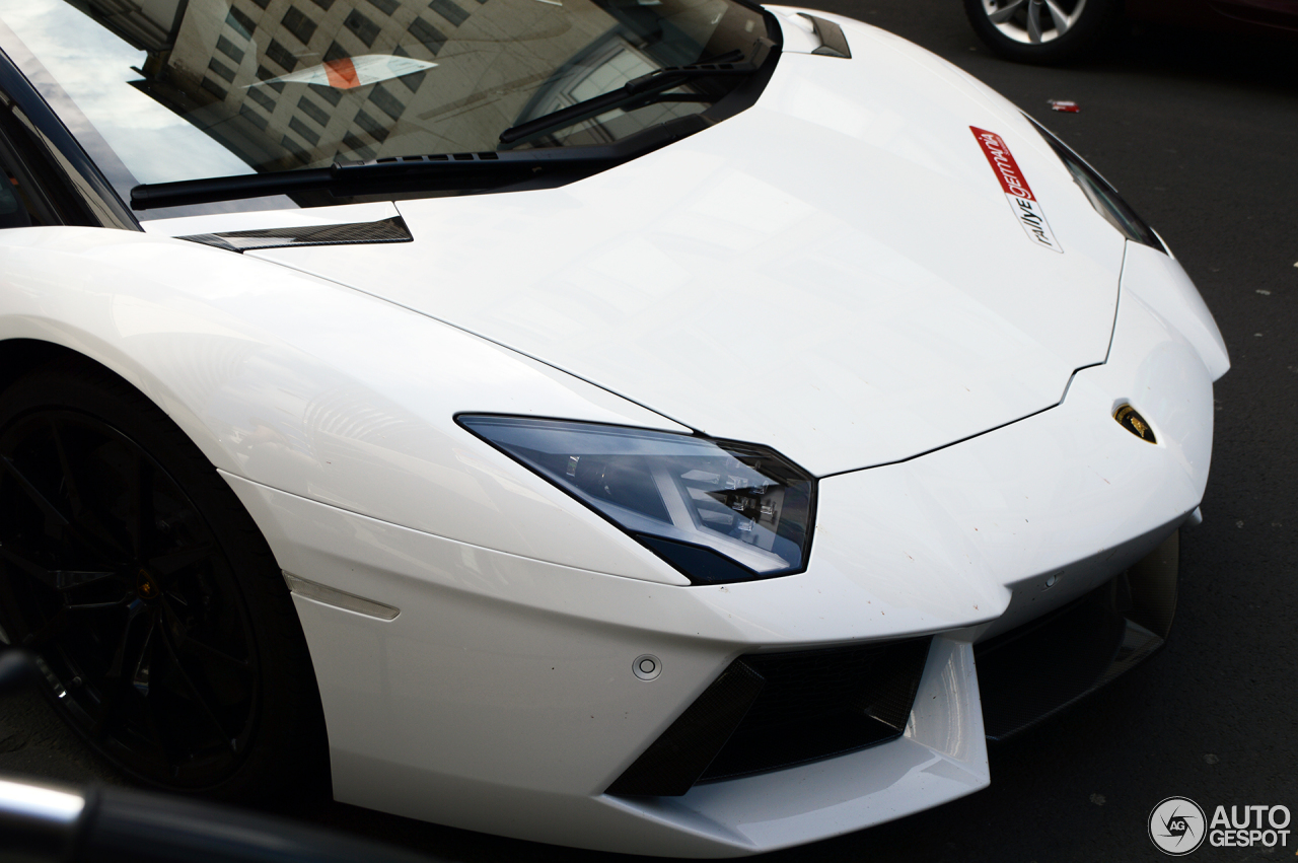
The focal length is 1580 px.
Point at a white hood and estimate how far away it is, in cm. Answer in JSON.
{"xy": [788, 266], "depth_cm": 268.1}
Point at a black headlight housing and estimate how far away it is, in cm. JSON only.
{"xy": [673, 492], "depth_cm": 225.4}
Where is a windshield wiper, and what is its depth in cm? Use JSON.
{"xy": [392, 176], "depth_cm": 270.1}
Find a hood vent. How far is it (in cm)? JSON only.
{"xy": [306, 236], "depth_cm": 253.1}
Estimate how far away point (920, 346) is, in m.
2.585
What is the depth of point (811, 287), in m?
2.642
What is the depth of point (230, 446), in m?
2.268
